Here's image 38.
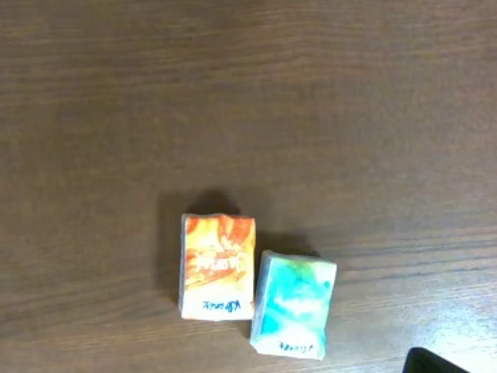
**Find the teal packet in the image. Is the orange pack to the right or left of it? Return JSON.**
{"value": "left"}

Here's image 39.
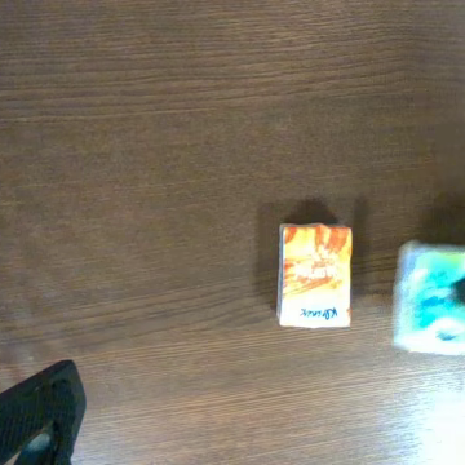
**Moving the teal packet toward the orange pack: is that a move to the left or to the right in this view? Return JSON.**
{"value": "left"}

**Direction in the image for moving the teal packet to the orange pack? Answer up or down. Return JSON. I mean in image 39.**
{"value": "up"}

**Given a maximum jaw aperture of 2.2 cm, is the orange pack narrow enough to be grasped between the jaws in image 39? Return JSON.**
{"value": false}

